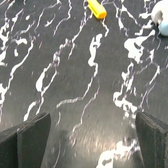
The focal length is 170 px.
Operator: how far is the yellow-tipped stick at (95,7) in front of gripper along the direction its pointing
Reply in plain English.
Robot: Ignoring sideways offset, the yellow-tipped stick at (95,7) is ahead of the fingertips along the tool axis by 17.3 cm.
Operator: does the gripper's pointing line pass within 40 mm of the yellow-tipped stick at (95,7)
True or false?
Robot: true
